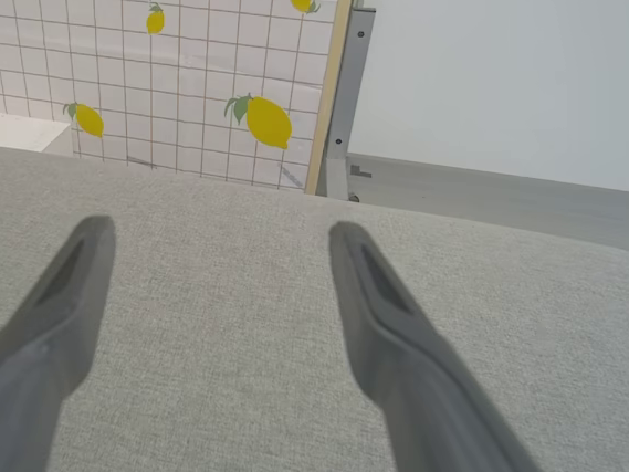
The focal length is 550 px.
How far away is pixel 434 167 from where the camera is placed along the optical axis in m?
1.126

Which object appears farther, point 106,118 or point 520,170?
point 520,170

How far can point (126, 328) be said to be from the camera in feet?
0.977

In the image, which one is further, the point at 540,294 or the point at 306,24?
the point at 306,24

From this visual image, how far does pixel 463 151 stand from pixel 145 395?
3.082ft

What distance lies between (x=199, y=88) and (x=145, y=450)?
0.737 m

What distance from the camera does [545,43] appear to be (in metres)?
0.978

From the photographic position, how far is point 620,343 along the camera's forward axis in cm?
37.5

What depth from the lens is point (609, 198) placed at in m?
1.147

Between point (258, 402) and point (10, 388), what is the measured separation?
0.732 ft

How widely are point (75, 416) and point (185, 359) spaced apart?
6.2cm

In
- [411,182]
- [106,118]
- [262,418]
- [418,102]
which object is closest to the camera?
[262,418]

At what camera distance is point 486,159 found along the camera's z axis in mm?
1111

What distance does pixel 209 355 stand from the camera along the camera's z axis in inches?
11.60

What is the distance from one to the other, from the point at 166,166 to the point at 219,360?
28.78 inches

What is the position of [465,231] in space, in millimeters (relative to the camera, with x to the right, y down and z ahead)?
(114, -5, 454)

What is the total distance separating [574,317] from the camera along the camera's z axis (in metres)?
0.387

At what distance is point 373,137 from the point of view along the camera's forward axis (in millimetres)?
1092

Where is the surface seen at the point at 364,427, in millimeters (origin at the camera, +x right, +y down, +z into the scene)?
(22, 90, 280)

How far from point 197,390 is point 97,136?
0.801 metres

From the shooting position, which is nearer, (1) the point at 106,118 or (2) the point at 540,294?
(2) the point at 540,294

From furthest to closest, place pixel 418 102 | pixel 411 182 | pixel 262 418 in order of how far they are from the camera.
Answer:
pixel 411 182 > pixel 418 102 > pixel 262 418

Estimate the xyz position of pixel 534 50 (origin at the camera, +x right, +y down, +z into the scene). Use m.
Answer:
(0.366, -0.315, 0.983)
